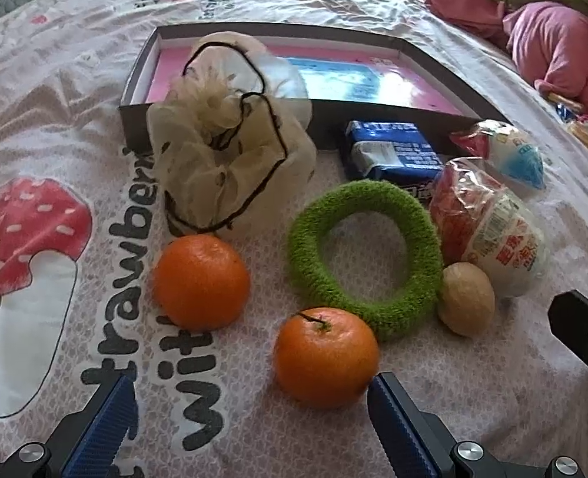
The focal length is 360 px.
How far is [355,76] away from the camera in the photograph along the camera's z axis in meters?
0.343

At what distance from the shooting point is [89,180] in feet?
0.590

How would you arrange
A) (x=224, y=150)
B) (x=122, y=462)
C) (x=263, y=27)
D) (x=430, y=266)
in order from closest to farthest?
(x=122, y=462)
(x=430, y=266)
(x=224, y=150)
(x=263, y=27)

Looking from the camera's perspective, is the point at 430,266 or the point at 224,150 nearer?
the point at 430,266

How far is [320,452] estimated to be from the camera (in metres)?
0.113

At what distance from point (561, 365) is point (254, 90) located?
220mm

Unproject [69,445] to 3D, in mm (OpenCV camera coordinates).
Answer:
(-51, 47, 62)

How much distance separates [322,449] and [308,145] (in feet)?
0.453

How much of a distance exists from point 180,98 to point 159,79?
0.157 meters

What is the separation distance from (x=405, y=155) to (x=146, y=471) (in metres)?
0.204

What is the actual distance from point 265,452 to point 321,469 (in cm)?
2.1

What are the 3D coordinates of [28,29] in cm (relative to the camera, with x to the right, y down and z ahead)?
(-41.5, -36.6, 40.5)

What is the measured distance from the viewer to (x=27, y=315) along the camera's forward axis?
0.402 feet

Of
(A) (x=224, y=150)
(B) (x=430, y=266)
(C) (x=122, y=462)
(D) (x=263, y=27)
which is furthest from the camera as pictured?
(D) (x=263, y=27)

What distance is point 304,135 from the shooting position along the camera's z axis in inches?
7.07

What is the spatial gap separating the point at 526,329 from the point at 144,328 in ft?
0.624

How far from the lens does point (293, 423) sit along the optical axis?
0.118 meters

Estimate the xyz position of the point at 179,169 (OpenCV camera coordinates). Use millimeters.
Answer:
(-54, -34, 167)

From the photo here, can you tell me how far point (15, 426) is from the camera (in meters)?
0.091

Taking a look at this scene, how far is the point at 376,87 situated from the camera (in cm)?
33.0

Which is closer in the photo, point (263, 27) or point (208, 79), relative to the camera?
point (208, 79)

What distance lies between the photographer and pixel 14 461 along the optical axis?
0.051m

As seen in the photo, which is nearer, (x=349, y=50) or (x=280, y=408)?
(x=280, y=408)
